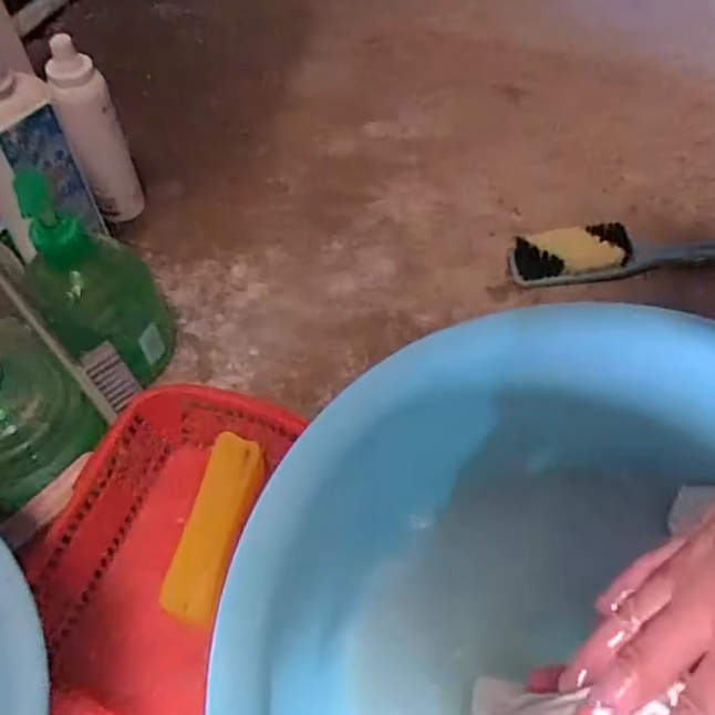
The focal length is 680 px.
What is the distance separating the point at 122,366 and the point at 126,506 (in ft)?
0.300

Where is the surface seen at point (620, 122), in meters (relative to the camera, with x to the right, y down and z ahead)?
(0.259, -0.232, 0.670)

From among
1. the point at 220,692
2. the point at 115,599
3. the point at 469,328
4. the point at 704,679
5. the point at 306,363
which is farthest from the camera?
the point at 306,363

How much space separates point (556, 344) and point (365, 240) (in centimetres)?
24.5

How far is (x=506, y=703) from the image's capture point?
0.328 metres

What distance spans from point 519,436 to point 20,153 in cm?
35.8

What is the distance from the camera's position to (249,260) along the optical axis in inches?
22.50

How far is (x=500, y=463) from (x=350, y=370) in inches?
5.36

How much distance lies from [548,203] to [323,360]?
25.7 centimetres

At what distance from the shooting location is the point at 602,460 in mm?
424

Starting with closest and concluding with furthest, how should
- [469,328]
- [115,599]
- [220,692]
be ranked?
[220,692], [469,328], [115,599]

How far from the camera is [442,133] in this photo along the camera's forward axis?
25.40 inches

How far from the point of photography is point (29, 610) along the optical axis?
0.298m

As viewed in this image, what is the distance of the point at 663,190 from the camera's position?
0.612 meters

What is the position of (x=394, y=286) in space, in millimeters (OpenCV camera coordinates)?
(30, -58, 549)

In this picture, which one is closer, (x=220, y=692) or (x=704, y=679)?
(x=704, y=679)

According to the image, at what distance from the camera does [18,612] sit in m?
0.299

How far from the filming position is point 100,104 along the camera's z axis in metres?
0.524

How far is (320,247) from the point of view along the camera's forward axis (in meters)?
0.579

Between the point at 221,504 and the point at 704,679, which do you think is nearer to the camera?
the point at 704,679

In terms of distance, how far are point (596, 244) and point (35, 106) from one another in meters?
0.414

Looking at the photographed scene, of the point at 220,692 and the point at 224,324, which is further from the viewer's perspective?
the point at 224,324

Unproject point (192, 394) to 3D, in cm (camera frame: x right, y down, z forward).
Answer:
(-10.6, 2.4, 43.7)
